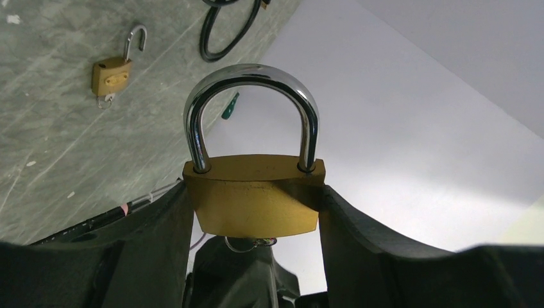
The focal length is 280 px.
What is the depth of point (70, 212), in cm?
37.6
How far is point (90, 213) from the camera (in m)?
0.432
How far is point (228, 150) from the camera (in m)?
0.825
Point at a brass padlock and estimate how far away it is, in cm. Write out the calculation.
Position in the image: (255, 192)
Endpoints: (190, 151), (314, 151)
Apparent size = 314 − 190 = 124 px
Physical size ≈ 5.5 cm
Depth = focal length × physical size ÷ apparent size = 280 × 5.5 ÷ 124 = 12.4 cm
